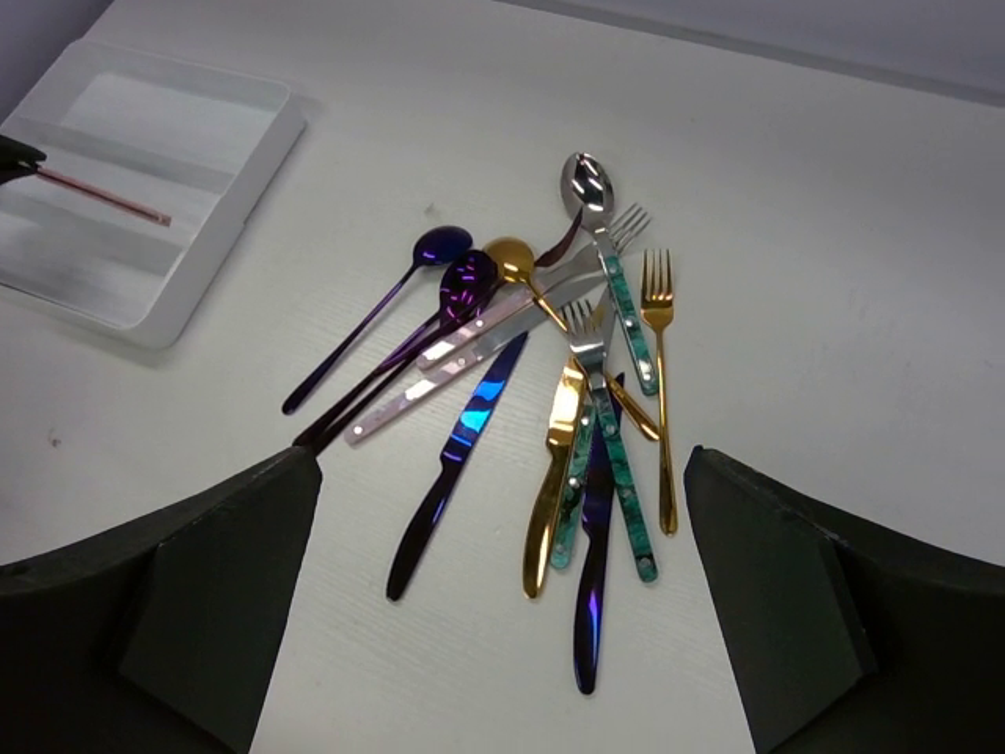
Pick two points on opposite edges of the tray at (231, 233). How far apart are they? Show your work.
Actual size: about 26.5 cm
Edges: (47, 302), (189, 65)
Size in pixels = sqrt((189 - 47)^2 + (302 - 65)^2) = 276 px
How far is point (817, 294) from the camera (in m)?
0.46
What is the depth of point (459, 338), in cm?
47.5
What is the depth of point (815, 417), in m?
0.43
